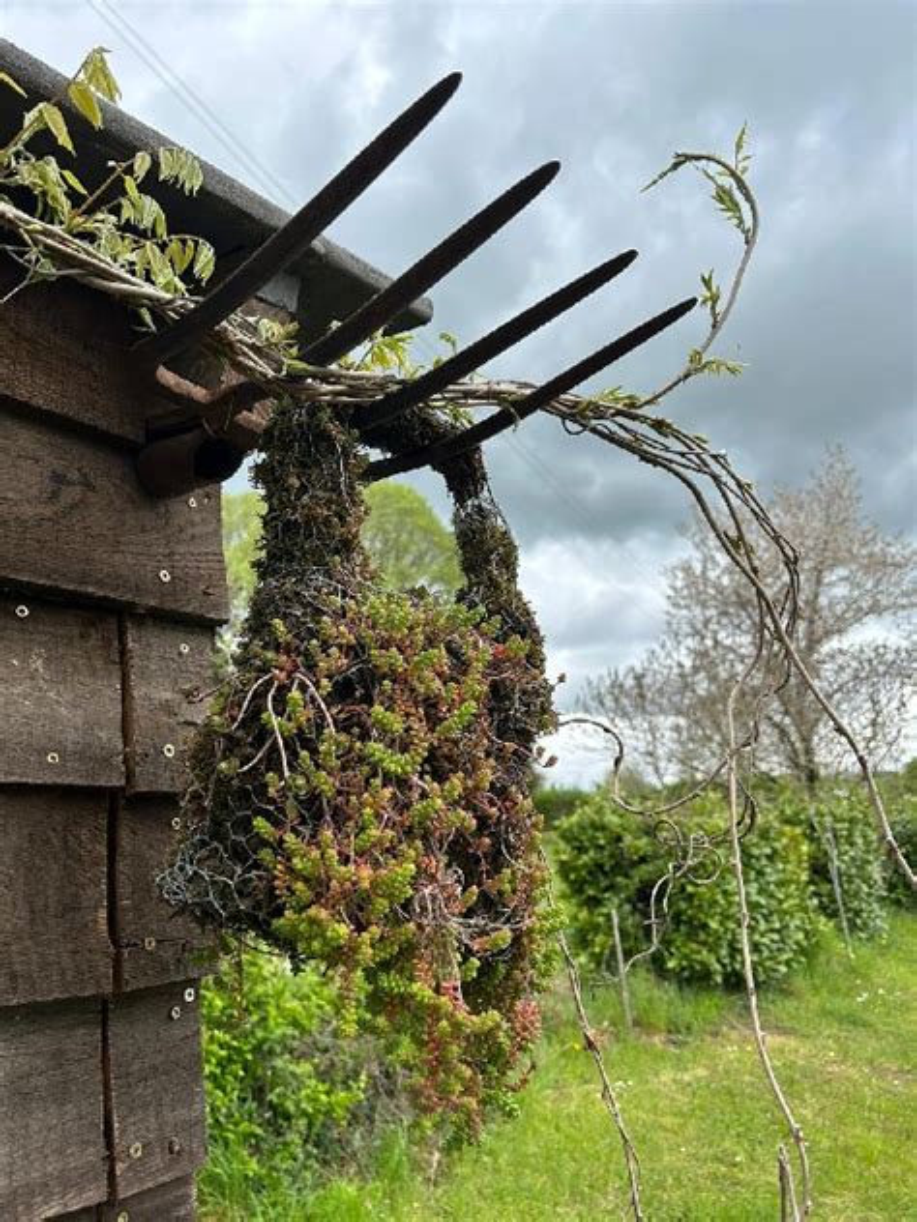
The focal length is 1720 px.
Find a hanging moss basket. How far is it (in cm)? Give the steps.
Location: (384, 774)
Edge pixels: (314, 408), (442, 1110)
Size in the image = sqrt((442 - 314)^2 + (1110 - 408)^2) = 714 px
Actual size: about 46.5 cm
Depth = focal length * actual size / size in the image = 1720 * 46.5 / 714 = 112.0 cm
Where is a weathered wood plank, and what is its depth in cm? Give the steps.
Location: (155, 1085)
Edge pixels: (153, 1186), (157, 989)
Size in the image = sqrt((157 - 153)^2 + (1186 - 989)^2) = 197 px
Actual size: about 14.6 cm
Depth = focal length * actual size / size in the image = 1720 * 14.6 / 197 = 127.5 cm
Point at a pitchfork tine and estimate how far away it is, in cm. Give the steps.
Location: (300, 227)
Edge pixels: (149, 362), (459, 80)
Size in the image = sqrt((459 - 149)^2 + (362 - 80)^2) = 419 px
Actual size: about 25.8 cm
Depth = focal length * actual size / size in the image = 1720 * 25.8 / 419 = 105.9 cm
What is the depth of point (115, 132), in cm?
120.0
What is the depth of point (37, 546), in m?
1.216
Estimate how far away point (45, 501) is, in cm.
123.0
